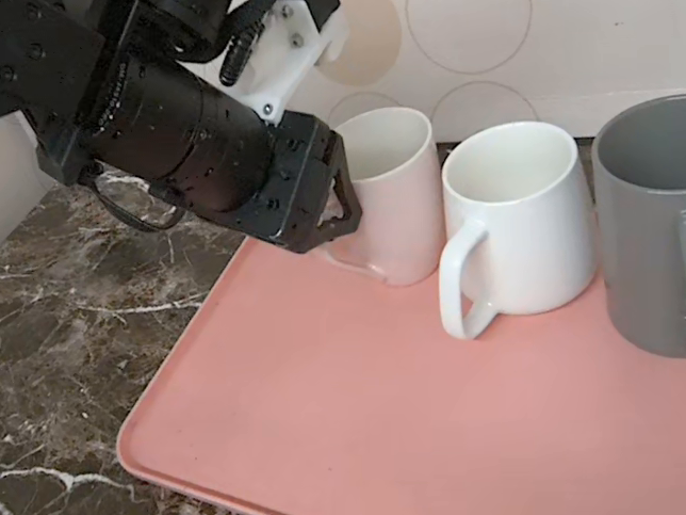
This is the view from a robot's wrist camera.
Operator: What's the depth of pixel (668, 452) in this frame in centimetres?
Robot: about 39.1 cm
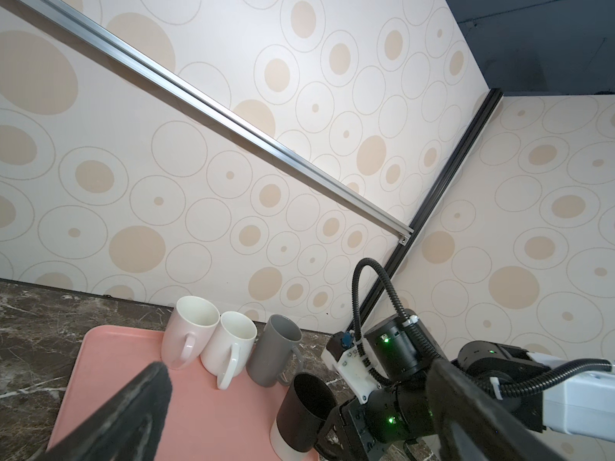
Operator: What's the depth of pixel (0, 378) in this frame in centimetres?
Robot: about 30.7 cm
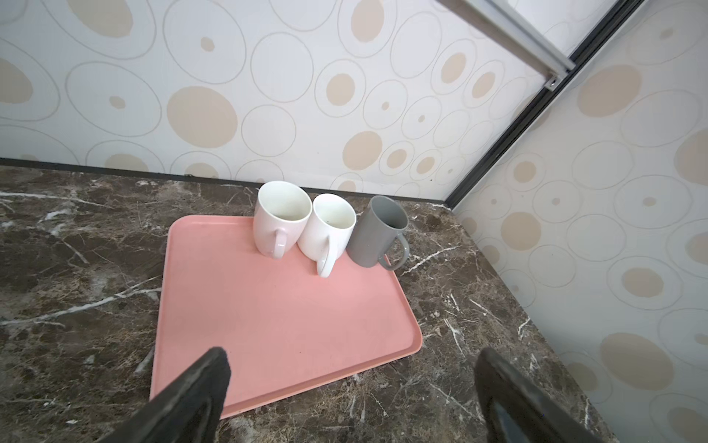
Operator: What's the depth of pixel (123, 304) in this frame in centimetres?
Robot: about 29.6 cm
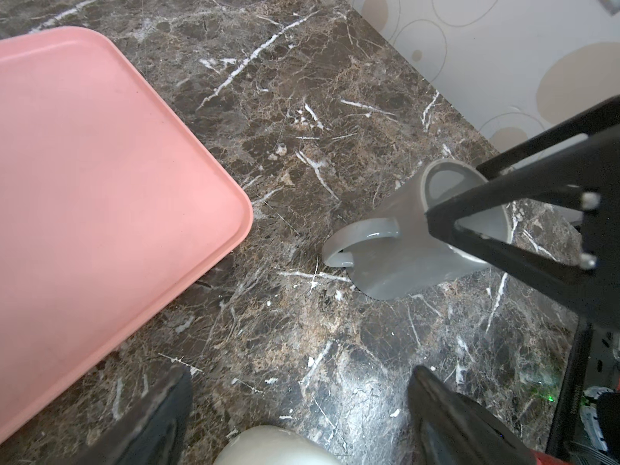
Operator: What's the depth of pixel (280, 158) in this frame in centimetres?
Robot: about 28.7 cm
